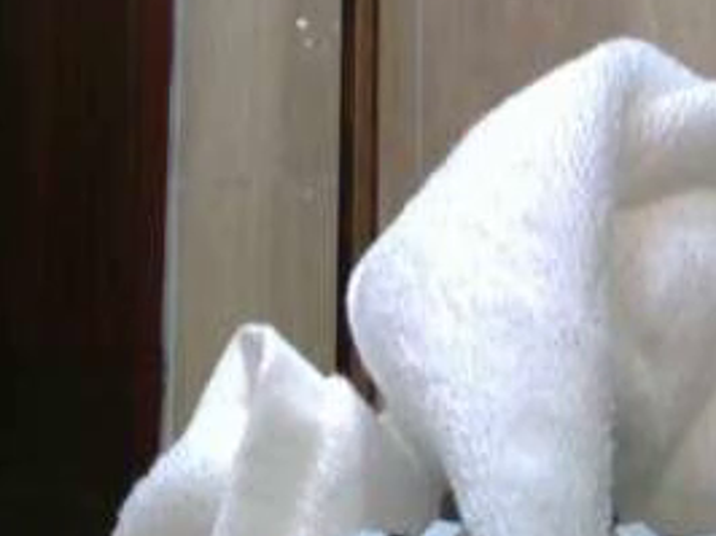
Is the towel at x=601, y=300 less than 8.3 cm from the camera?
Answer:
Nope.
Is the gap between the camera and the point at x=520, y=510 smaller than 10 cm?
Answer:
Nope.
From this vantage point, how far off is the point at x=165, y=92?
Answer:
110.1 cm.
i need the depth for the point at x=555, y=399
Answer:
18.2 cm.
